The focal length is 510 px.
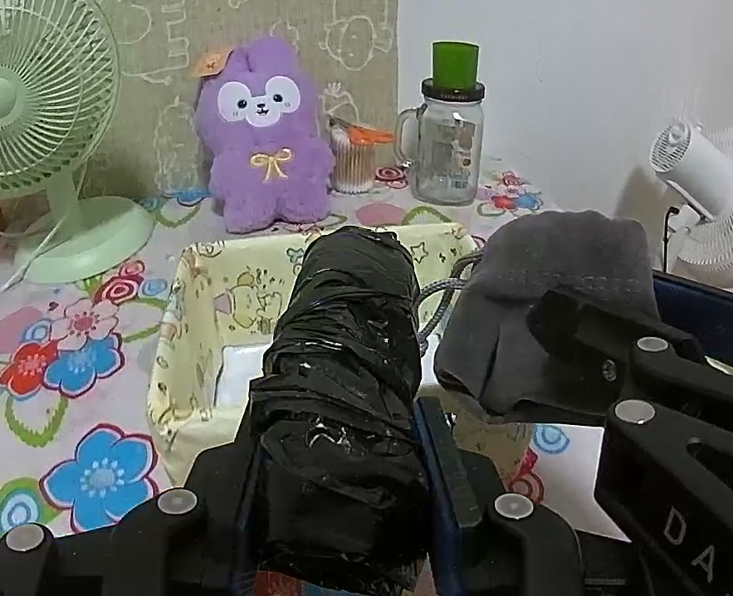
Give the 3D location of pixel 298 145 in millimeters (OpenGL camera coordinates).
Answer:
(-71, 161, -522)

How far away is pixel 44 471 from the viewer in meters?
0.281

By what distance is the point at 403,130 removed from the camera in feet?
1.925

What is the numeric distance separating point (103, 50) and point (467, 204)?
1.407 feet

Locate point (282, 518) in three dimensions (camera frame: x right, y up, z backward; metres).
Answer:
(-0.013, -0.037, -0.078)

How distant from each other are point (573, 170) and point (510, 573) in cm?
82.1

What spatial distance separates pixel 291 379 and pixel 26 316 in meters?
0.435

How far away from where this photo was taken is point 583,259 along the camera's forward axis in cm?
13.1

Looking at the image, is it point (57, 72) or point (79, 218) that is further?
point (79, 218)

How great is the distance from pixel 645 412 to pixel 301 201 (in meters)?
0.493

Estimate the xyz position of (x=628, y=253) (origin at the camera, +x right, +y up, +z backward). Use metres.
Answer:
(0.072, 0.011, -0.126)

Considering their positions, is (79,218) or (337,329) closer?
(337,329)

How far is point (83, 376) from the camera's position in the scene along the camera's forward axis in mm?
357

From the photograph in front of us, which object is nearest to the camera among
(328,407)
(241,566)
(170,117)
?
(241,566)

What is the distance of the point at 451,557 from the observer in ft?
0.228

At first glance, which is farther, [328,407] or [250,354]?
[250,354]

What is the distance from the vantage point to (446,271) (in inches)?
14.46

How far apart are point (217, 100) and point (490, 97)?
383mm

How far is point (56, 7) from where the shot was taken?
300mm

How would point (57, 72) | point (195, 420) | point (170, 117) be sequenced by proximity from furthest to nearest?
point (170, 117) → point (57, 72) → point (195, 420)

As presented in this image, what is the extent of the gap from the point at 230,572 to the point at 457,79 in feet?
1.762

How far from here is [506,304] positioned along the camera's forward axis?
0.139m

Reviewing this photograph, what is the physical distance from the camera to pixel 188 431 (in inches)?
8.21
